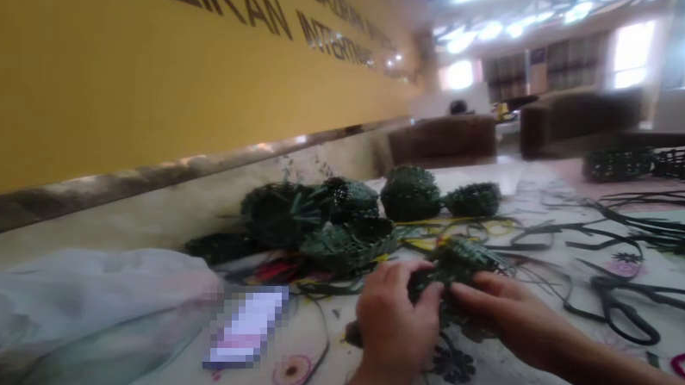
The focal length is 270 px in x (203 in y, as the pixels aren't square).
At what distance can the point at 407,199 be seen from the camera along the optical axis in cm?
72.3

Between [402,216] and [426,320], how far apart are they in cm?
54.3

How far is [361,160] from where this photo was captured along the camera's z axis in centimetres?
184.7

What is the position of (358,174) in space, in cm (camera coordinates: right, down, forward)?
(11.4, -15.9, 182.3)

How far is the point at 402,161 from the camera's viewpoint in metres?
2.023

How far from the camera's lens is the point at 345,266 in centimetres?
52.9

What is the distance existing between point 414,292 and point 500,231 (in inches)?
15.36

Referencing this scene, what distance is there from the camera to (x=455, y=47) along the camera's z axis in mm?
4365

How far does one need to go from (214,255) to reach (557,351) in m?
0.699

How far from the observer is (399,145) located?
1.918 metres

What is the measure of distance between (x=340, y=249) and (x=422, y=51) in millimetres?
5472

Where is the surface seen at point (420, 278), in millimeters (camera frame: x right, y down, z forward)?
(87, 128, 284)

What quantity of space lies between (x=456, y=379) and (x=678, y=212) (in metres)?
0.651

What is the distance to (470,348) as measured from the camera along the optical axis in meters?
0.310

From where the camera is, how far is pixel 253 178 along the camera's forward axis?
961 mm

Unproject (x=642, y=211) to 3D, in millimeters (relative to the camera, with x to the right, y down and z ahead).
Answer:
(658, 53, 495)

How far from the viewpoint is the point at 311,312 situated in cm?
46.4
